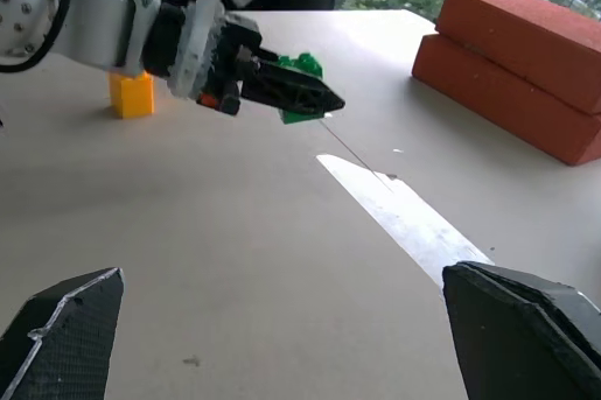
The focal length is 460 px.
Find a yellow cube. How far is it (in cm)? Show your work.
Pixel: (131, 93)
Edge pixels: (110, 96), (155, 94)
Size in pixels = √((155 - 110)² + (96 - 94)²) = 45 px
Physical size ≈ 4.1 cm
Distance = focal length × physical size / size in pixels = 460 × 4.1 / 45 = 41.9 cm
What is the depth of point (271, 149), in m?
0.415
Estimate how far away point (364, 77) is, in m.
0.570
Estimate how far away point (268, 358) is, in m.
0.250
